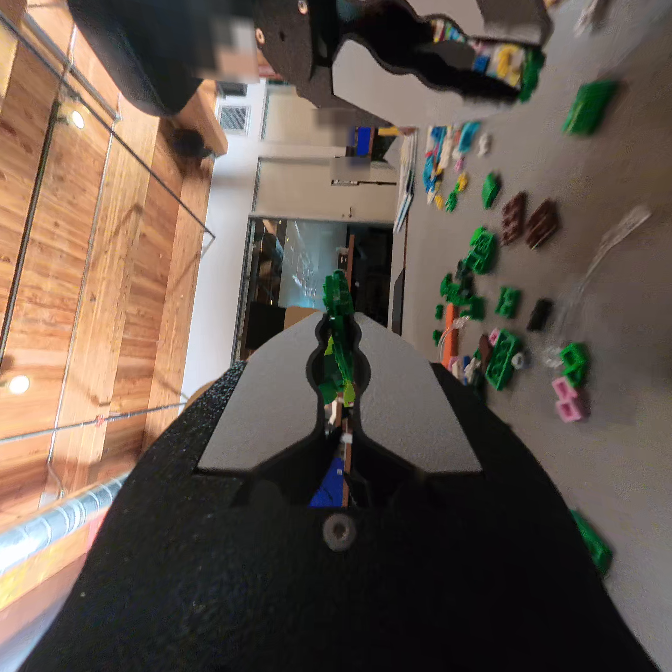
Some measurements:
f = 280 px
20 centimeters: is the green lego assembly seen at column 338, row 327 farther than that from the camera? nope
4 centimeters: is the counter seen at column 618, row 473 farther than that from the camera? yep
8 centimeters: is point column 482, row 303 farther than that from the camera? yep
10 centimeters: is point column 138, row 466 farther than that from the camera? nope
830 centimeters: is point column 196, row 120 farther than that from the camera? nope
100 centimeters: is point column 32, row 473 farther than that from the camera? yep
